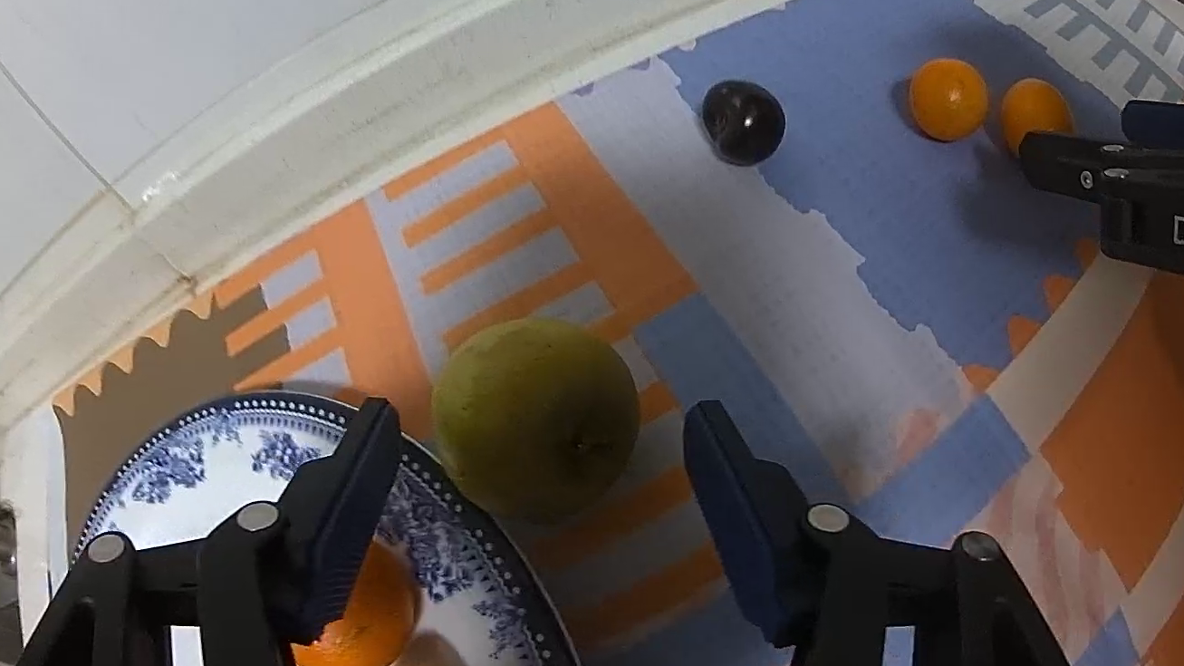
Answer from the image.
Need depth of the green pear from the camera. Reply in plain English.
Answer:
The camera is separated from the green pear by 0.110 meters.
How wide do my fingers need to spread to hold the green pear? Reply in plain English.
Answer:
Width-wise, the green pear comes in at 0.047 meters.
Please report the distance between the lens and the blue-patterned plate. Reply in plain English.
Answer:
The z-distance from the camera to the blue-patterned plate is 0.107 meters.
